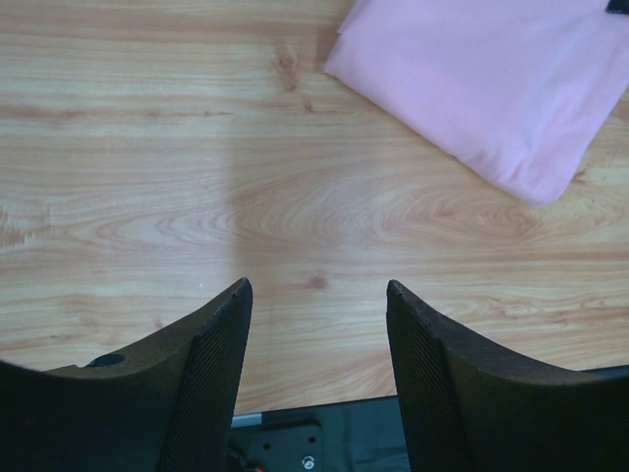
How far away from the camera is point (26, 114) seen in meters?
0.258

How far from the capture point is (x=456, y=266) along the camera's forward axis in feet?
1.140

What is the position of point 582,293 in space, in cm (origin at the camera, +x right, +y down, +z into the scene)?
(26.4, 5.5, 38.3)

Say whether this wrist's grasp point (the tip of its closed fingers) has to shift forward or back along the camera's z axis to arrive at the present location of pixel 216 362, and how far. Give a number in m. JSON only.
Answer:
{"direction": "back", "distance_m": 0.050}

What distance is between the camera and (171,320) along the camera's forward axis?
30.5 centimetres

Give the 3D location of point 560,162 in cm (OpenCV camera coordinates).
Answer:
(20.7, -6.6, 32.8)

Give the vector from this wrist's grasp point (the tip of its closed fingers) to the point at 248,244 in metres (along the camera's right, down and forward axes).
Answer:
(-0.057, -0.016, 0.157)

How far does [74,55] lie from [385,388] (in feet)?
1.192

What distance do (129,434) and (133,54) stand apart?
280 millimetres

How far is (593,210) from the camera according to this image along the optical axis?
0.367m

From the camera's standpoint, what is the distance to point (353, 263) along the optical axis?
327 mm

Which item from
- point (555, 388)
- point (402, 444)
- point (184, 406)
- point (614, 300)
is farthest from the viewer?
point (614, 300)

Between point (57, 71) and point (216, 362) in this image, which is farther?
point (57, 71)

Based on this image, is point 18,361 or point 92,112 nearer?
point 92,112

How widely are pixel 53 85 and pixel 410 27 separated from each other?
0.257m

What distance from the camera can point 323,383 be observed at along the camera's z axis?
343 millimetres

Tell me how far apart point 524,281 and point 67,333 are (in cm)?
39.8

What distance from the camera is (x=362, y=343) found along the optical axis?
1.125 feet

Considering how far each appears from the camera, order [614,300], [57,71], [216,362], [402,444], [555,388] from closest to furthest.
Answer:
1. [555,388]
2. [216,362]
3. [57,71]
4. [402,444]
5. [614,300]

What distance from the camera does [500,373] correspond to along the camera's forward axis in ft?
0.212

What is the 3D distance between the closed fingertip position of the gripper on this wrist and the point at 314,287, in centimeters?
17.6

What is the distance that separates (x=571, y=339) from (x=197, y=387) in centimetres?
42.6

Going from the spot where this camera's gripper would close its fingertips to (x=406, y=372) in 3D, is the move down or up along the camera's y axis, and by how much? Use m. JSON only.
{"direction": "down", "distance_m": 0.019}

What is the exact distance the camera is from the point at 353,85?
0.956 ft

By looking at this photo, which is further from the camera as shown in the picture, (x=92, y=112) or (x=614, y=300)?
(x=614, y=300)

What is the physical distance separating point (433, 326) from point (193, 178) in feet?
0.783

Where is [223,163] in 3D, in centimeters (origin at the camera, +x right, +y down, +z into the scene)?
(-7.4, -5.7, 29.0)
